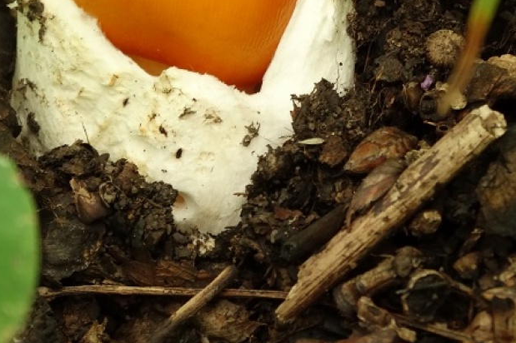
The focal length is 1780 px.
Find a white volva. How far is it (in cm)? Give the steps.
Position in the image: (181, 101)
Opposite edges: (22, 126), (347, 39)
Size in the image = sqrt((347 - 22)^2 + (126 - 39)^2) = 336 px
True size ≈ 5.1 cm
Depth = focal length * true size / size in the image = 1780 * 5.1 / 336 = 27.0 cm
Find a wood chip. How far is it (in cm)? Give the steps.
Position in the image: (393, 208)
Opposite edges: (276, 316), (497, 112)
Size in the image = sqrt((497 - 276)^2 + (316 - 112)^2) = 301 px
True size ≈ 4.3 cm
Depth = focal length * true size / size in the image = 1780 * 4.3 / 301 = 25.4 cm
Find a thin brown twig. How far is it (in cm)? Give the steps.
Position in the image: (162, 290)
Opposite edges: (37, 290), (284, 293)
Size in the image = sqrt((284 - 37)^2 + (293 - 290)^2) = 247 px
True size ≈ 3.7 cm
Depth = focal length * true size / size in the image = 1780 * 3.7 / 247 = 26.7 cm
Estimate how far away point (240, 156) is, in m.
0.268
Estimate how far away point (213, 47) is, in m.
0.264
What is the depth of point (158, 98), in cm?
26.4
